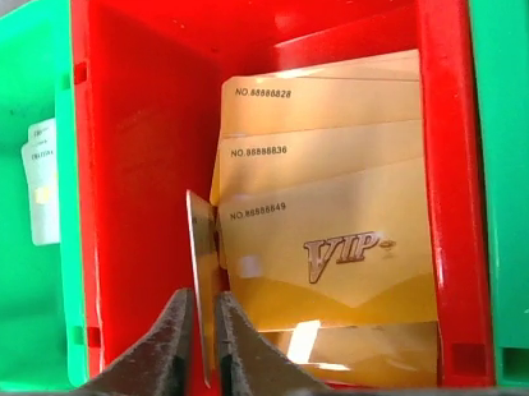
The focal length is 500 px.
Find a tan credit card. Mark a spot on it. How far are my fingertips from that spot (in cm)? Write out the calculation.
Where the fingertips would meet: pixel (202, 302), depth ≈ 14.9 cm
Tan credit card: pixel (332, 251), depth ≈ 18.2 cm
Forward = object depth − fingertip depth = 18.2 − 14.9 = 3.3 cm
Right of the fingertips ≈ 4.7 cm
Down from the fingertips ≈ -1.5 cm
Straight-line distance = √(forward² + right² + down²) = √(3.3² + 4.7² + (-1.5)²) = 5.9 cm
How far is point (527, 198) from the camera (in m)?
0.098
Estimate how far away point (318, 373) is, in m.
0.187
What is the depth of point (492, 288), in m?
0.102
